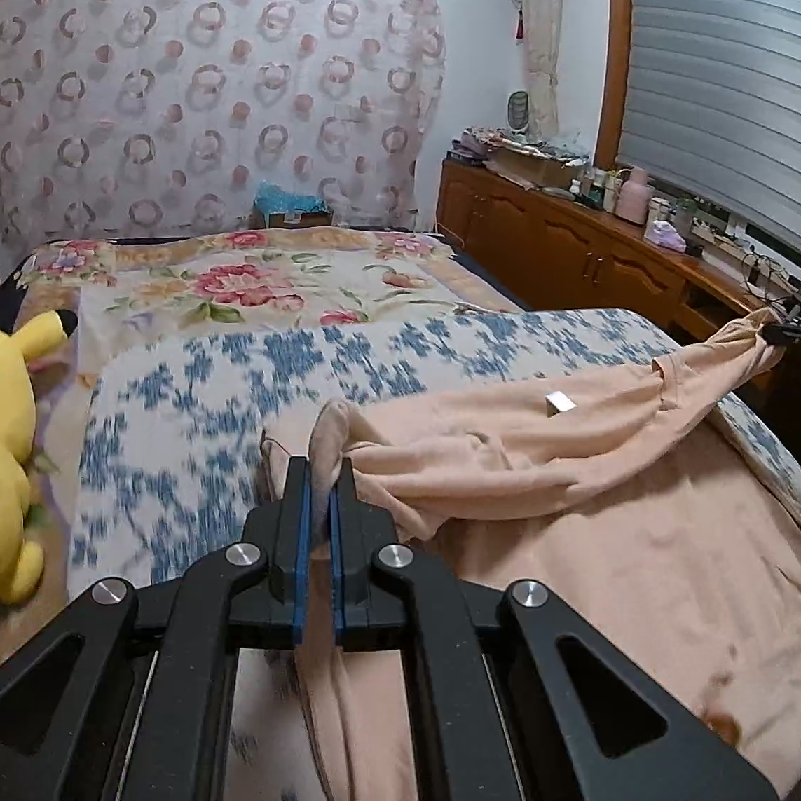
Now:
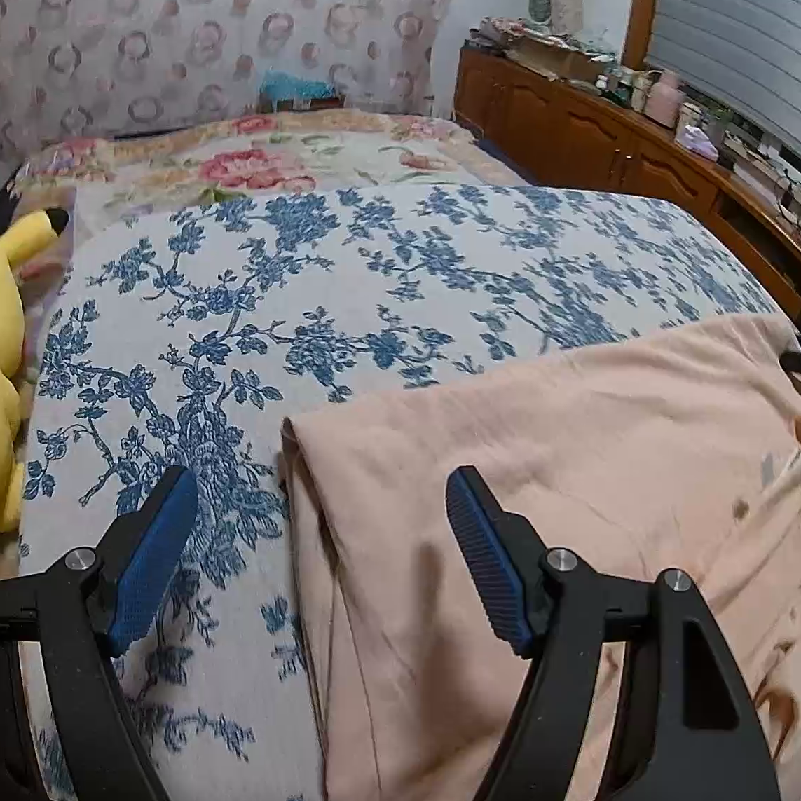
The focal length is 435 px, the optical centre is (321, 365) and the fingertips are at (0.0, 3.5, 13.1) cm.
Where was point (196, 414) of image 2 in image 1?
[212, 512]
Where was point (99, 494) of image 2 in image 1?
[136, 568]
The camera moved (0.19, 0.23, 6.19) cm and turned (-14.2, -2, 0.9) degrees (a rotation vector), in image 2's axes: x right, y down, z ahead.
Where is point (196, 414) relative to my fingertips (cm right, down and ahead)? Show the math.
In image 1: (212, 512)
Lens distortion: too large to triangulate
Estimated depth ≈ 17.8 cm
Right of the camera ≈ -5.3 cm
Down from the camera ≈ 2.1 cm
From the fingertips = (right, down, depth) - fingertips = (-5.3, 2.1, 17.8) - (0.0, 3.5, 13.1) = (-5.3, -1.4, 4.7) cm
Is that point where the fingertips would close? no
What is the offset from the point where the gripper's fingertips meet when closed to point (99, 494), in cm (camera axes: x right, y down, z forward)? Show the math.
In image 1: (136, 568)
Lens distortion: significant, but it mostly cancels in the depth
Without the rotation = (136, 568) rotated by (14.2, 2, -0.9) degrees = (169, 449)
Shift in x = 169 - 99 = 70 px
Pixels from centre = 169 - 321 = -152 px
Depth = (focal length × move right - pixels from centre × move ahead) / shift = (435 × 0.19 - (-152) × 6.19) / 70 = (82.65 - (-940.88)) / 70 = 1023.53 / 70 = 14.6 cm
Right of the camera ≈ -8.5 cm
Down from the camera ≈ 4.9 cm
From the fingertips = (right, down, depth) - fingertips = (-8.5, 4.9, 14.6) - (0.0, 3.5, 13.1) = (-8.5, 1.4, 1.5) cm
Is that point where the fingertips would close? no
